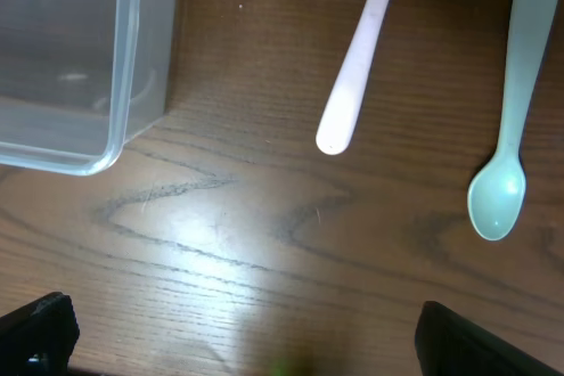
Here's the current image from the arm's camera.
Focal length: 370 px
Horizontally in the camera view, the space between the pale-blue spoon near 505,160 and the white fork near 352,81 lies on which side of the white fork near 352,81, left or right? right
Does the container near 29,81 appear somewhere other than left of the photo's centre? no
